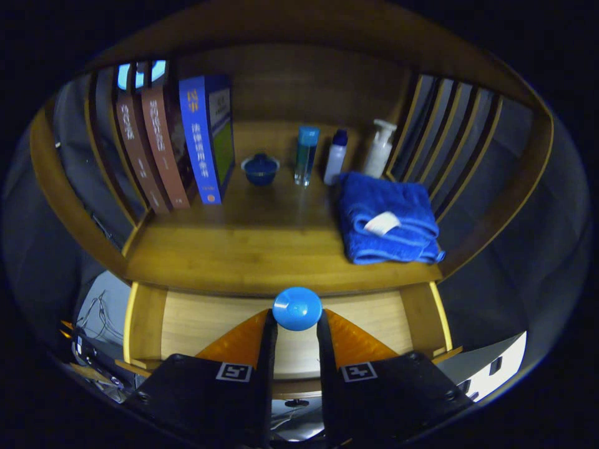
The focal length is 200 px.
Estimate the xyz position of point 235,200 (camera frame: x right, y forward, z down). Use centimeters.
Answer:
(-12.2, 37.5, -5.3)

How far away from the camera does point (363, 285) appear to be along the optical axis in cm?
26.6

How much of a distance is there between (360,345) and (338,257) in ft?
0.73

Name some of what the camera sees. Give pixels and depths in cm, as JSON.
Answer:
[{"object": "round blue knob", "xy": [297, 308], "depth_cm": 13.3}, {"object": "folded blue towel", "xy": [388, 218], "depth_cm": 26.8}, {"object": "drawer", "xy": [207, 321], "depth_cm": 30.0}]

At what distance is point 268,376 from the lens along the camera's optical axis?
57 mm

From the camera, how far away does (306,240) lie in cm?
32.0

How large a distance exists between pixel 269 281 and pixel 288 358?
0.563 feet

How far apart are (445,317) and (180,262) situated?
436mm

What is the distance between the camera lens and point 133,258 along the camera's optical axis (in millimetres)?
249

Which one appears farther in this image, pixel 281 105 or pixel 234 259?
pixel 281 105

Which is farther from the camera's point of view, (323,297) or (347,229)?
(323,297)

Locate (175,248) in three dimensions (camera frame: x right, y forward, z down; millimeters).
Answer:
(-197, 279, 41)

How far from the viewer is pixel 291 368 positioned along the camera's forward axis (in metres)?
0.26

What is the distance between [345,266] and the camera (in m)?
0.29

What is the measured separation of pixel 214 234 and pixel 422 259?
0.35m

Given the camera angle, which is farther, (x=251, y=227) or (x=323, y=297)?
(x=323, y=297)

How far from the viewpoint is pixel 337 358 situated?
0.07m

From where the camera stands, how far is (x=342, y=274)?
0.28 metres
